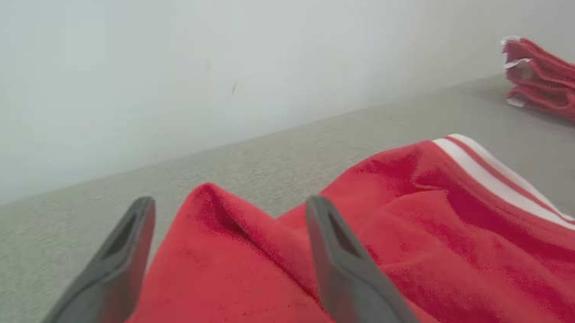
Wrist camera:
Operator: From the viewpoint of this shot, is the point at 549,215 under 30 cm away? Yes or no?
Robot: Yes
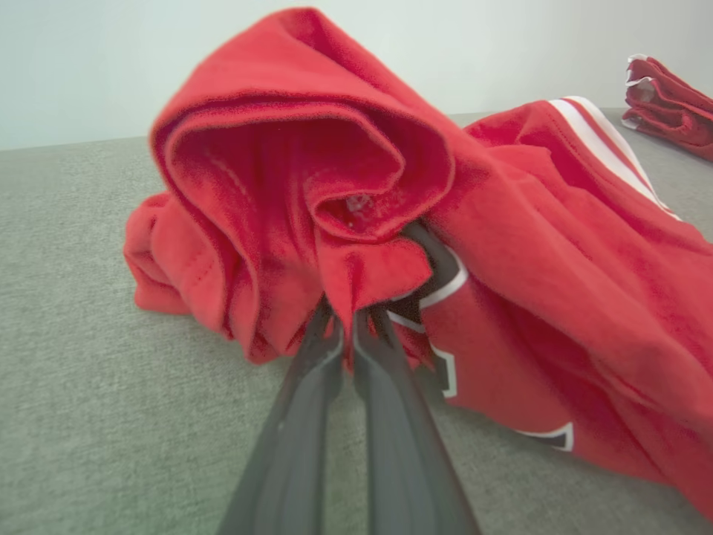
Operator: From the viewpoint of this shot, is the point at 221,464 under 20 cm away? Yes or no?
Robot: Yes
